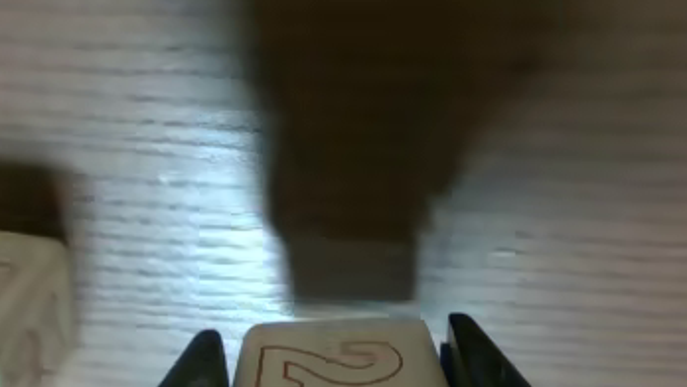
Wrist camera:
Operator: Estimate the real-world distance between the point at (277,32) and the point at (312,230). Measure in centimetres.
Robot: 3.6
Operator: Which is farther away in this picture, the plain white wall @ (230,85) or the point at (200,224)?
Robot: not in frame
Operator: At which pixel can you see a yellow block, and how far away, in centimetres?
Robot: (340,374), 8.7 cm
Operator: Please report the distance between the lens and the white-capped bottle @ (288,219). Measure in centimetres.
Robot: not in the image
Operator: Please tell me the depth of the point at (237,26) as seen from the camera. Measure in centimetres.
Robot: 10.1
